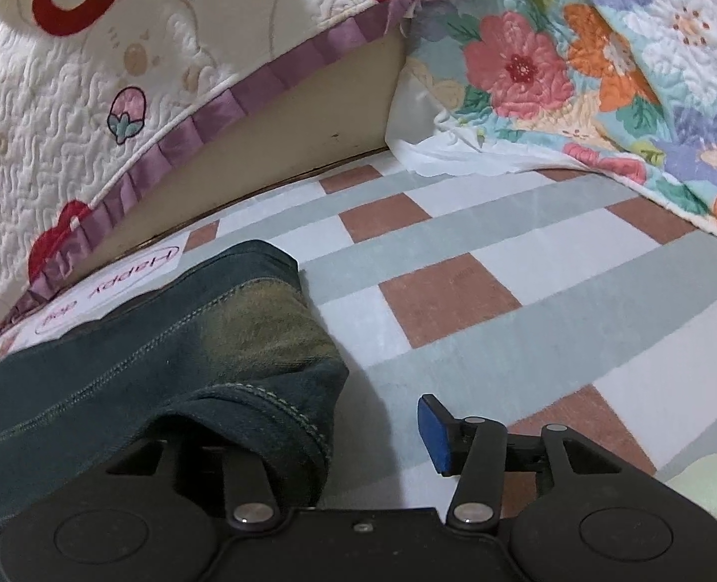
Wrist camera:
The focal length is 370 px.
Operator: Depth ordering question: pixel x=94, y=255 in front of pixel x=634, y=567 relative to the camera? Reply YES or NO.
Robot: NO
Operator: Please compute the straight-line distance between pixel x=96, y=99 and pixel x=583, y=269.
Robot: 22.3 inches
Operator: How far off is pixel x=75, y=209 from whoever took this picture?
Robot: 16.4 inches
